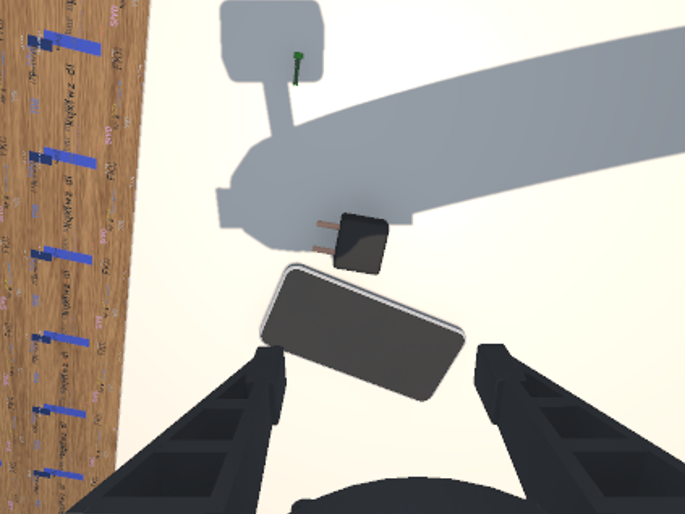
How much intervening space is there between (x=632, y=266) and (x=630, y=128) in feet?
0.332

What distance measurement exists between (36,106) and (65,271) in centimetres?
43.5

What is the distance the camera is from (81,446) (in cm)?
136.3

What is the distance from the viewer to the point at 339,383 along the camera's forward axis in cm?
34.7

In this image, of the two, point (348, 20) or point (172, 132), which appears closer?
point (348, 20)

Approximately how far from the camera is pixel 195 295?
317mm

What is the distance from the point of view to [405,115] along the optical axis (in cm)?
27.0

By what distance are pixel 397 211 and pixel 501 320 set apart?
121 millimetres

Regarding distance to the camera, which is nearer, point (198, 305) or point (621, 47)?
point (621, 47)

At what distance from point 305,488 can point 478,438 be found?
0.537 ft

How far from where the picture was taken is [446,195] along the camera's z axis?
0.950 feet

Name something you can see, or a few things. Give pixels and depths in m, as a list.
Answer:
- bolt [297, 67]: 0.254 m
- phone [360, 333]: 0.320 m
- charger [357, 244]: 0.282 m

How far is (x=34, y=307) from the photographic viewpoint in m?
1.177

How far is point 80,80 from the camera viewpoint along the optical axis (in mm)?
958

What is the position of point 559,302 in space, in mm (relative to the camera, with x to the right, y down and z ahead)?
(165, 34, 320)

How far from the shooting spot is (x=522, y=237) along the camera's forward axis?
301 millimetres

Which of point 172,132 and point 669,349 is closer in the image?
point 172,132

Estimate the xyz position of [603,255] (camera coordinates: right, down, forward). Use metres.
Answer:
(0.191, -0.001, 0.306)
